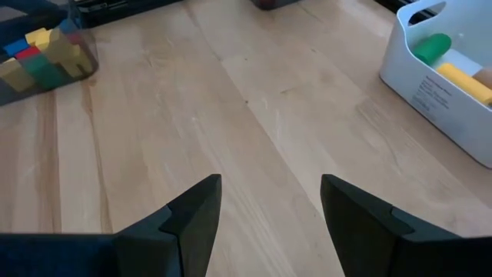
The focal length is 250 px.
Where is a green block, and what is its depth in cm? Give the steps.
Position in the image: (50, 78)
Edge pixels: (36, 80), (52, 64)
Apparent size = √((52 − 36)² + (80 − 64)²) = 23 px
Actual size ≈ 3.3 cm
Depth = focal length × actual size ÷ apparent size = 250 × 3.3 ÷ 23 = 35.9 cm
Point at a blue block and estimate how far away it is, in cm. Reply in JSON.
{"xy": [18, 46], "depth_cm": 37.4}
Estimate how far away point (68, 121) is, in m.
0.33
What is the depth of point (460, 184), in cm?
24.3
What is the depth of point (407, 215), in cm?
6.8
